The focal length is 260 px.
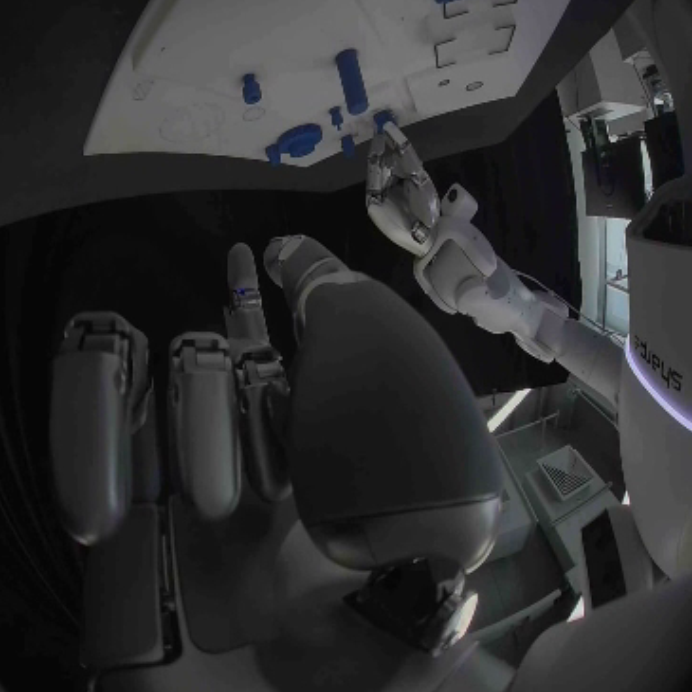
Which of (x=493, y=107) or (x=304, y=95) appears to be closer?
(x=304, y=95)

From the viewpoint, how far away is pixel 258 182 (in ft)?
1.431

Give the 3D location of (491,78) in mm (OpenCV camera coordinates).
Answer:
(189, -243, 214)

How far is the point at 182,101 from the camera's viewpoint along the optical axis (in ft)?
0.426

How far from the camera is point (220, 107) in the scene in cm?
15.9

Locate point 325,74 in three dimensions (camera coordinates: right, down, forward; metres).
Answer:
(-0.009, -0.170, 0.154)

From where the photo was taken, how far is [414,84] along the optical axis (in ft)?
0.702

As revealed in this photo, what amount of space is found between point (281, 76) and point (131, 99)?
111mm

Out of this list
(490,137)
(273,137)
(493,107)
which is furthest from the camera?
(490,137)

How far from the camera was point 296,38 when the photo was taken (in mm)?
105

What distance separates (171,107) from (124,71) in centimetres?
5.9

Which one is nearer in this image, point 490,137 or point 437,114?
point 437,114

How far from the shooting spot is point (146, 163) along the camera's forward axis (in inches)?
7.31

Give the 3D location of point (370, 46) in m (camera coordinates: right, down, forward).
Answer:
(0.026, -0.168, 0.131)

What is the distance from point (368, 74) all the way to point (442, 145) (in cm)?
45.3

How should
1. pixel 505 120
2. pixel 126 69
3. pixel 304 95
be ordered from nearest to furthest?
pixel 126 69 < pixel 304 95 < pixel 505 120

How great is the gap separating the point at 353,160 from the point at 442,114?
21.3 cm

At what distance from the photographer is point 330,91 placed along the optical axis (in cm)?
18.7

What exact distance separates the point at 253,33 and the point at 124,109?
0.356 feet

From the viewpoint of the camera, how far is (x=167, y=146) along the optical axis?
177 mm

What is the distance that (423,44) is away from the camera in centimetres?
15.1

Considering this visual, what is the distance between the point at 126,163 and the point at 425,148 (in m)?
0.615

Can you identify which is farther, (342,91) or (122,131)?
(342,91)
